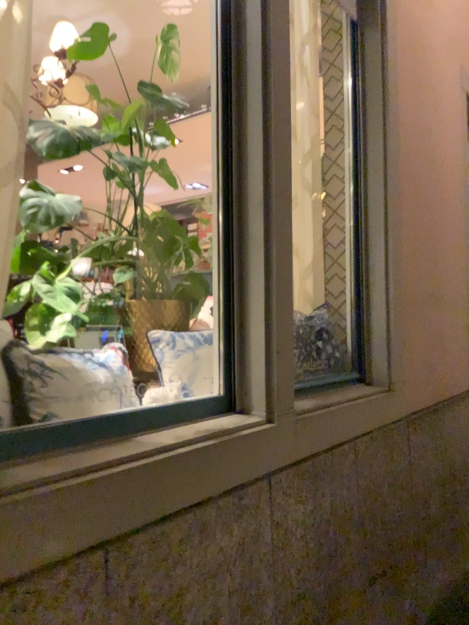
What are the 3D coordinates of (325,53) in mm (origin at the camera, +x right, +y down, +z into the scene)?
(485, -1338, 2773)

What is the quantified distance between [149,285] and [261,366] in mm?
636

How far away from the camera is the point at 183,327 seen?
205cm

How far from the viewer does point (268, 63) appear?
1.72 m

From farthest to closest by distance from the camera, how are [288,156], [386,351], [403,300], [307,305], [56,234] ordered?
[307,305]
[403,300]
[386,351]
[56,234]
[288,156]

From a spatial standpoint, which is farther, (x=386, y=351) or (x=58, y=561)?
(x=386, y=351)

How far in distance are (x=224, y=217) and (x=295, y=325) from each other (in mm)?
737

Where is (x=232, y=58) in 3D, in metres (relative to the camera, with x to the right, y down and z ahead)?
(0.00, -0.82, 1.74)

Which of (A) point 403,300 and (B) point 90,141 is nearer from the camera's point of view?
(B) point 90,141

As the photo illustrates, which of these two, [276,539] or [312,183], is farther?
[312,183]

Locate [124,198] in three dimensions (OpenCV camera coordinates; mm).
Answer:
(-416, -412, 1996)

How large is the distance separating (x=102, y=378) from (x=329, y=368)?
1.28 metres

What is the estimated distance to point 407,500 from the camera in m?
2.50

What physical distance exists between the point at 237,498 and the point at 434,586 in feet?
6.51

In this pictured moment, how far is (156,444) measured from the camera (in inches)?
50.6

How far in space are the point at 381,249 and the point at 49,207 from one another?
157cm

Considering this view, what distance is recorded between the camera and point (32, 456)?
43.5 inches

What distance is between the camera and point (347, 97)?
2.64 meters

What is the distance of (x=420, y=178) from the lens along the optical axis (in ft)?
9.84

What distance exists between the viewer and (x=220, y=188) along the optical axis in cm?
175

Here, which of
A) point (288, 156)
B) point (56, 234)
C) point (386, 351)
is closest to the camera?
point (288, 156)

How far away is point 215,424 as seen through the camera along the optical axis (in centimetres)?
150

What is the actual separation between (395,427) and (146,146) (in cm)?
167
